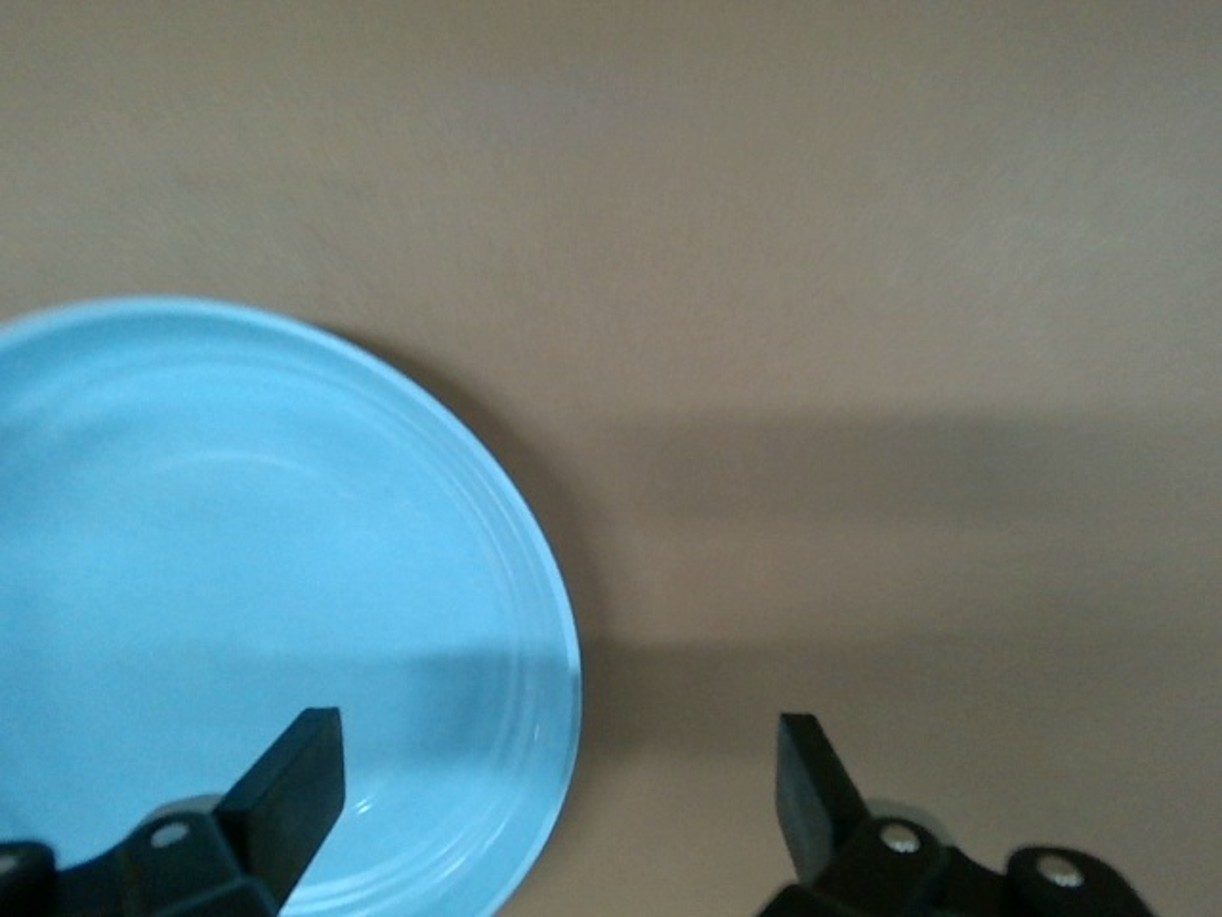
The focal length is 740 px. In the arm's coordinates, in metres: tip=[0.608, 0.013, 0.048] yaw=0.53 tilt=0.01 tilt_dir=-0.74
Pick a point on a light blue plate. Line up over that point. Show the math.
Light blue plate: pixel (252, 530)
Going straight down, the gripper lands at: (573, 670)
Gap right in the picture ≈ -0.090 m
Gap up in the picture ≈ 0.036 m
Picture right, in the arm's axes = (cos(yaw), sin(yaw)) = (cos(0.53), sin(0.53)) = (0.863, 0.506)
Picture up, in the arm's axes = (-sin(yaw), cos(yaw)) = (-0.506, 0.863)
Move = gap right × picture right + gap up × picture up = -0.090 × (0.863, 0.506) + 0.036 × (-0.506, 0.863) = (-0.096, -0.014) m
Goal = tip + move = (0.608, 0.013) + (-0.096, -0.014) = (0.512, -0.001) m
Length of the move = √((-0.096)² + (-0.014)²) = 0.097 m
Lined up to begin with (within 0.02 m)? 0.097 ≥ 0.02, so no
